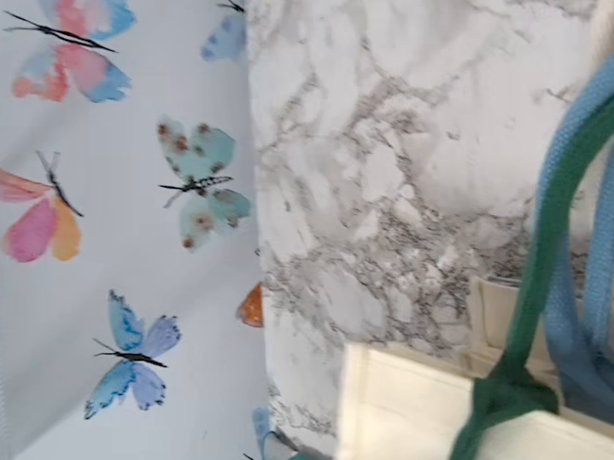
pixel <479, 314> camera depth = 34 cm
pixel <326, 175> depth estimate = 52 cm
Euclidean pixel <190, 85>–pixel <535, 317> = 57 cm
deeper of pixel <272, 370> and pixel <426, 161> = pixel <272, 370>
